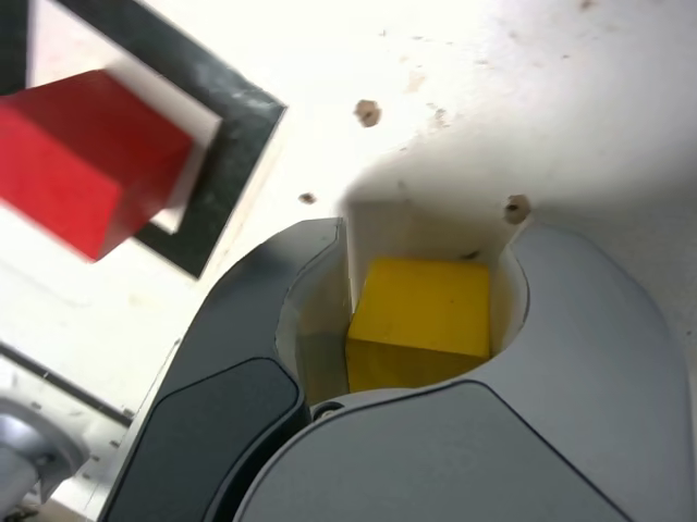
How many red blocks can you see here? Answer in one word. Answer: One
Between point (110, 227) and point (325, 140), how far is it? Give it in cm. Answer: 7.4 cm
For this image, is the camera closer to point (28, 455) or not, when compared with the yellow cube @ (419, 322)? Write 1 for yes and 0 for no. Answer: 0
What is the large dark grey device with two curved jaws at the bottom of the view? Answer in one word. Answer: Gripper
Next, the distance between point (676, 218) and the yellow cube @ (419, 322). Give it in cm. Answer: 8.0 cm
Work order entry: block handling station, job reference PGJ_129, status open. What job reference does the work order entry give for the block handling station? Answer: The job reference is PGJ_129.
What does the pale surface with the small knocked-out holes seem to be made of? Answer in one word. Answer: Wood
